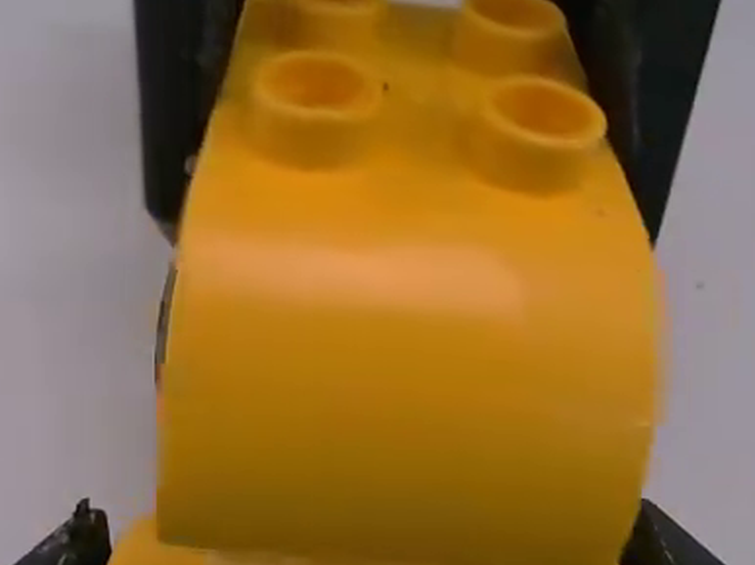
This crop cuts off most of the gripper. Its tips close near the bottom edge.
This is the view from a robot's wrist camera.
the curved yellow block at (409,388) offset from gripper (L/R) - right 5mm
the curved yellow block at (409,388) above/below tool axis (wrist cam) - up 43mm
